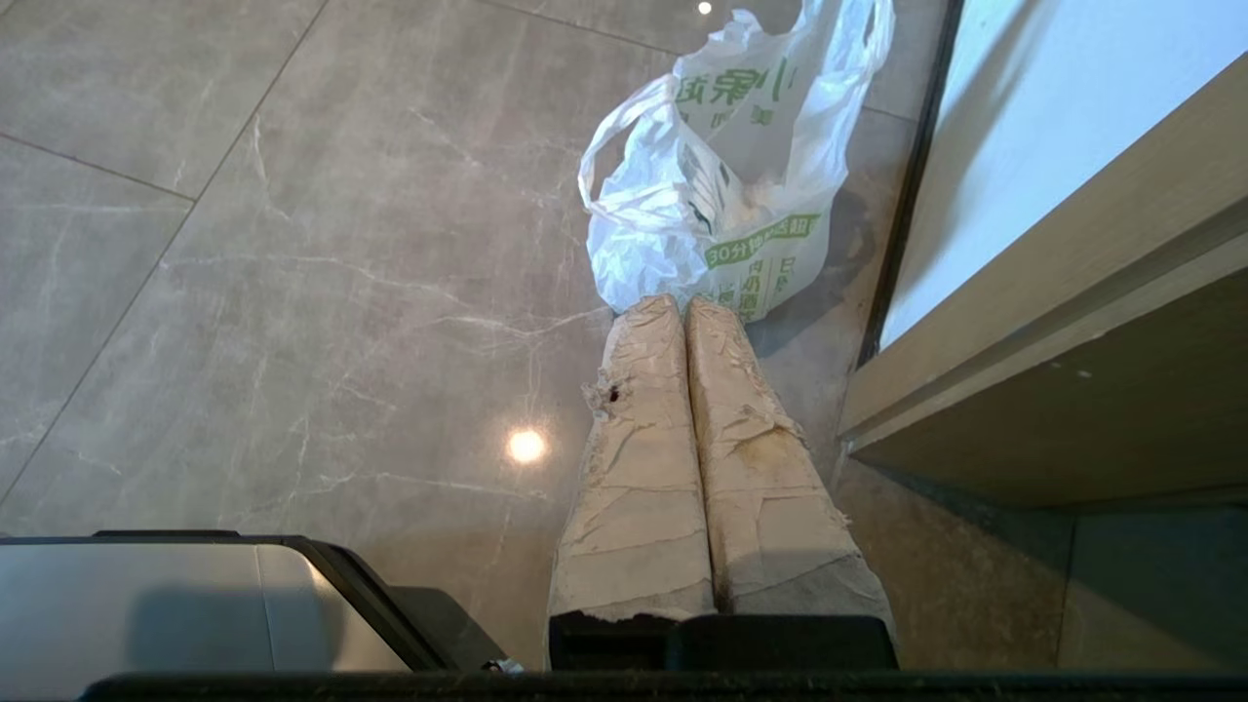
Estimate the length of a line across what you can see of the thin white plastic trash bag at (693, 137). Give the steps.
Actual span: about 20.7 cm
Opposite edges: (611, 112), (841, 183)
Apparent span = sqrt((841 - 611)^2 + (183 - 112)^2) = 241 px
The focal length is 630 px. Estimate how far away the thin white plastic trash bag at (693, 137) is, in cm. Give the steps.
Depth = focal length * actual span / apparent span = 630 * 20.7 / 241 = 54.1 cm
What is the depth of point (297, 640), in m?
0.396
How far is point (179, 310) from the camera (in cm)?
74.1
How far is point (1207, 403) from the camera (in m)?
0.333
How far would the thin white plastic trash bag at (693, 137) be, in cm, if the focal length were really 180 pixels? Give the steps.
Depth = focal length * actual span / apparent span = 180 * 20.7 / 241 = 15.5 cm
